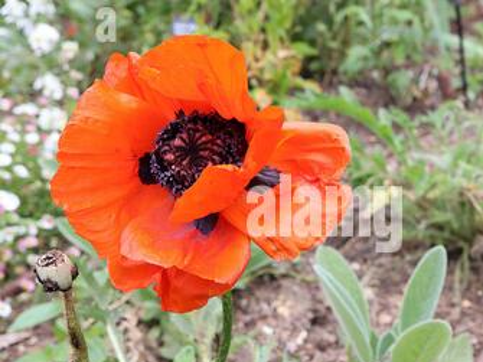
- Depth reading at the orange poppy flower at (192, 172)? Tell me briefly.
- Roughly 24.3 in.
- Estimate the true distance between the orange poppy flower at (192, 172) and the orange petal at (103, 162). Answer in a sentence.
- I'd say 1.5 in.
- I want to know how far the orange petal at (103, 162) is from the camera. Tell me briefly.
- 24.3 in, roughly.
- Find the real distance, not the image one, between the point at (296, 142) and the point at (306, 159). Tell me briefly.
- Estimated: 0.4 in.
